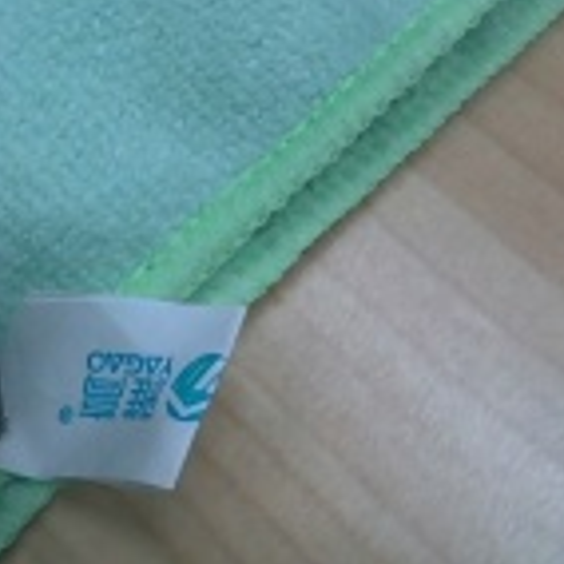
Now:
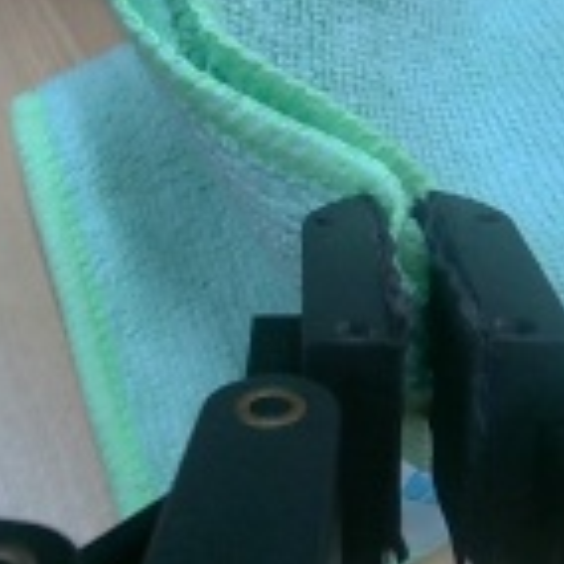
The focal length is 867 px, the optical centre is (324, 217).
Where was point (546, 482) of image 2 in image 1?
on the gripper
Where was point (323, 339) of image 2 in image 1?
on the gripper
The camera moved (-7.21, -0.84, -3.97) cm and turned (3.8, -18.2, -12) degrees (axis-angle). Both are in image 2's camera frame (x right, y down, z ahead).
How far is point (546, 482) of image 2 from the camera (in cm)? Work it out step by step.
Match in image 1: it moves with the camera, so can't triangulate
Estimated depth: about 7.8 cm
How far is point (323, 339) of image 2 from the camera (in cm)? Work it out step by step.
Match in image 1: it moves with the camera, so can't triangulate
Estimated depth: about 7.7 cm
